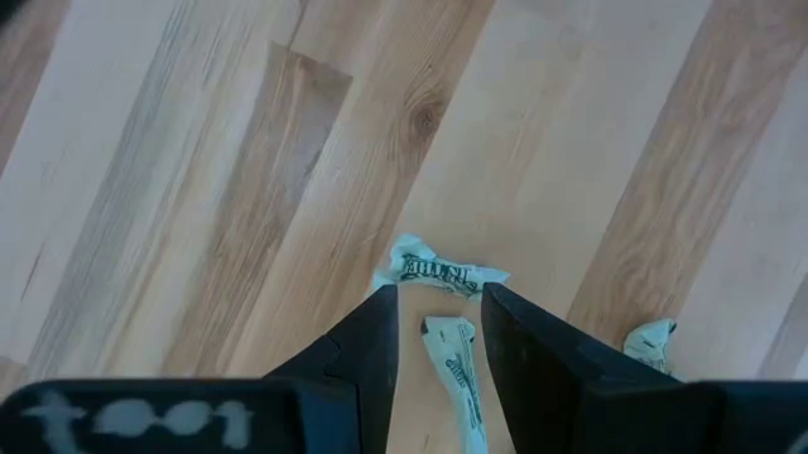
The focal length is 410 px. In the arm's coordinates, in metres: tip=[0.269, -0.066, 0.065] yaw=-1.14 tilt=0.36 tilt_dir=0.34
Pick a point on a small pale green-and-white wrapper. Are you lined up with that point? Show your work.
Small pale green-and-white wrapper: at (419, 266)
Going straight down, the gripper lands at: (425, 276)
Error right in the picture ~ -0.002 m
Error up in the picture ~ 0.004 m
Picture right, in the arm's axes = (cos(yaw), sin(yaw)) = (cos(-1.14), sin(-1.14)) = (0.418, -0.909)
Picture up, in the arm's axes = (-sin(yaw), cos(yaw)) = (0.909, 0.418)
Move = error right * picture right + error up * picture up = -0.002 * (0.418, -0.909) + 0.004 * (0.909, 0.418) = (0.003, 0.003) m
Target = tip + move = (0.269, -0.066) + (0.003, 0.003) = (0.272, -0.063) m
Length of the move = sqrt(0.003**2 + 0.003**2) = 0.004 m
Lined up (within 0.02 m)? 0.004 < 0.02, so yes
